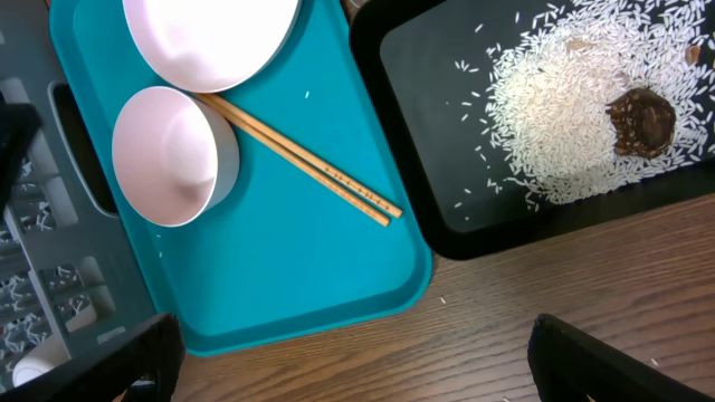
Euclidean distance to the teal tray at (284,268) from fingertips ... 26cm
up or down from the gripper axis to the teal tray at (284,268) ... down
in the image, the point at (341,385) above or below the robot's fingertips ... below
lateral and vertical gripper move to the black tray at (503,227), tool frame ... right: 11cm / down: 6cm
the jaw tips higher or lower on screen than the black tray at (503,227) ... lower
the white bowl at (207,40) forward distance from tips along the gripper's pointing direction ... 28cm
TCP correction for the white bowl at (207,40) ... left: 14cm / up: 7cm
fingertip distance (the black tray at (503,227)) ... 21cm
